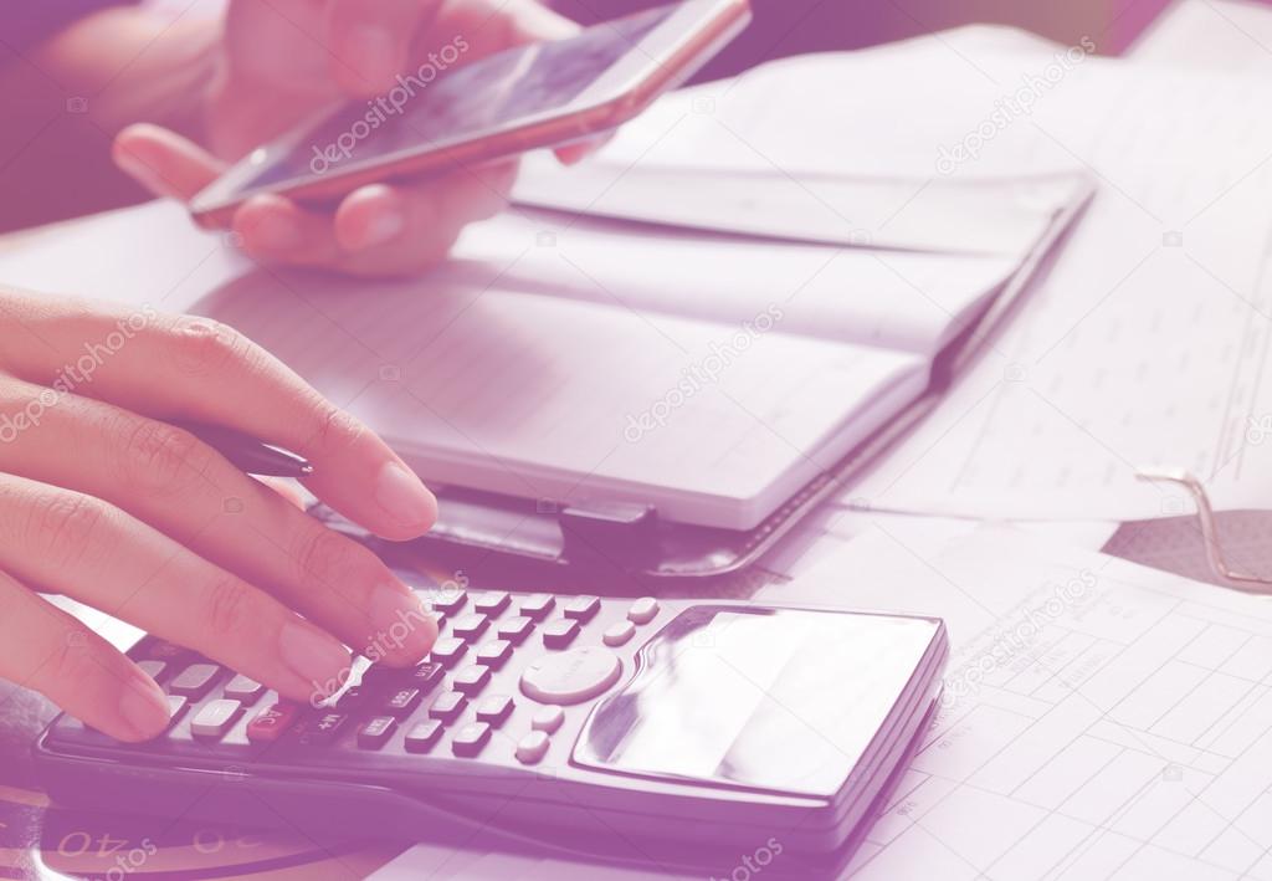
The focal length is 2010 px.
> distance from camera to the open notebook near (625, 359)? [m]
Approximately 0.470m.
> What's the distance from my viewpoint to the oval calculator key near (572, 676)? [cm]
34.9cm from the camera.
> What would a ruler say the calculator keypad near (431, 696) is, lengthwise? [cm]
My estimate is 10.1cm.
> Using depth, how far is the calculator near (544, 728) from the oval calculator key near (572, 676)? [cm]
Somewhere around 1.4cm.
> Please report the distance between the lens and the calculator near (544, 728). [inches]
That's 13.3in.
